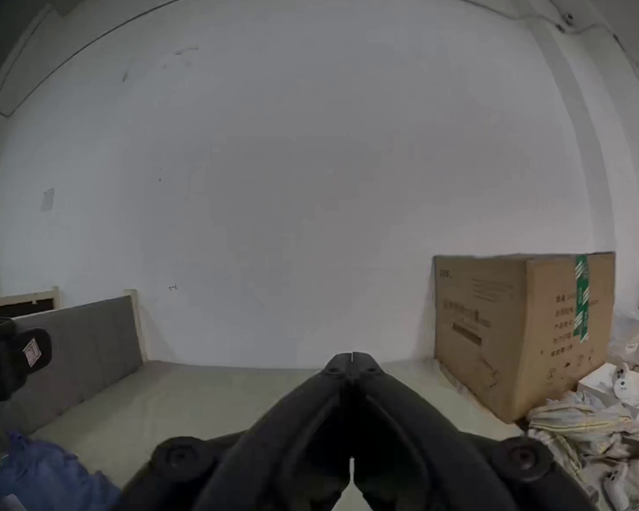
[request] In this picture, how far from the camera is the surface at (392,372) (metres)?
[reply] Somewhere near 0.950 metres.
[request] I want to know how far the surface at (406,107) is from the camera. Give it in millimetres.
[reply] Close to 1032 millimetres.
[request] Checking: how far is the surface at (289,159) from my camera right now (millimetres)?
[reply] 1065 millimetres or so.
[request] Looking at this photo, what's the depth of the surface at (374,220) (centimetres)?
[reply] The depth is 105.1 centimetres.
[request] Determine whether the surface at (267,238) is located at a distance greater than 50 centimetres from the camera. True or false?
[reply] true
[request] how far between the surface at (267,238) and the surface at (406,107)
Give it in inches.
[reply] Around 36.3 inches.
